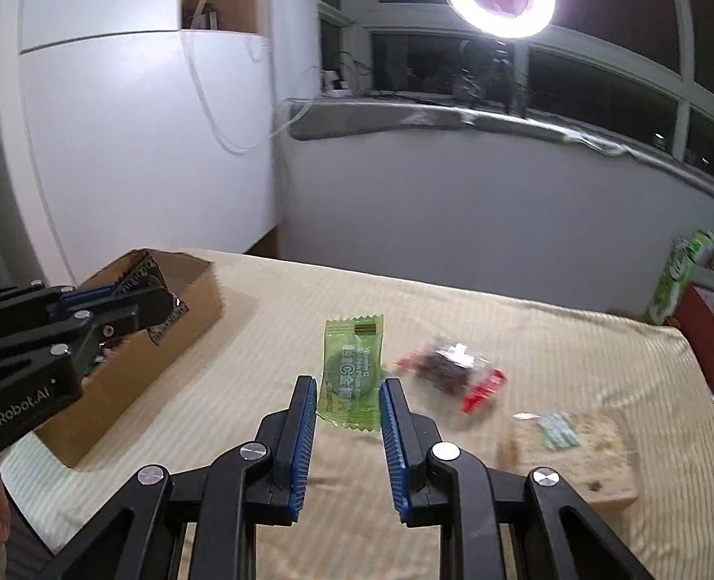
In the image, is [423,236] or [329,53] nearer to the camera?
[423,236]

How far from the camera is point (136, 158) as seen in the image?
411mm

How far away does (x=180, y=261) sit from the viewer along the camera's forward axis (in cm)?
36.1

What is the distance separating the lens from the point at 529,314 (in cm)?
35.6

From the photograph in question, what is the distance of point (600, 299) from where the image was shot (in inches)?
29.54

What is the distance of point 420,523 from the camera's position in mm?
63

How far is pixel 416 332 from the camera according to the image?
33.9cm

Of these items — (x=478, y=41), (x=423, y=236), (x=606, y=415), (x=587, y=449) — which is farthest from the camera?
(x=478, y=41)

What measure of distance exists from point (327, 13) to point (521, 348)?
1236 millimetres

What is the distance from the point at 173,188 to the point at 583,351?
0.648 metres

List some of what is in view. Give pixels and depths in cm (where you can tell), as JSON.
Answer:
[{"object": "cream striped bed cover", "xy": [474, 447]}, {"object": "flat green sweet wrapper", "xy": [351, 370], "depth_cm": 12.2}, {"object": "dark cake", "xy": [451, 370], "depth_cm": 26.8}, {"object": "large clear-wrapped tan loaf", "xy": [577, 458]}]

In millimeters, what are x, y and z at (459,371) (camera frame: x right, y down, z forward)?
(86, 67, 266)

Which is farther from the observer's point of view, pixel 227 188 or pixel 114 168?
pixel 227 188

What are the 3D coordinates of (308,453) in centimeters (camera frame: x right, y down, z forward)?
(-1.4, 4.7, 8.8)

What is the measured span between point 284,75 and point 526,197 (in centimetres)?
67.2

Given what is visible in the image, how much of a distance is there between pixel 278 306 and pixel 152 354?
152 millimetres

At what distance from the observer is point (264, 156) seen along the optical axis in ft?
2.514

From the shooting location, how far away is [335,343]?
0.430 ft
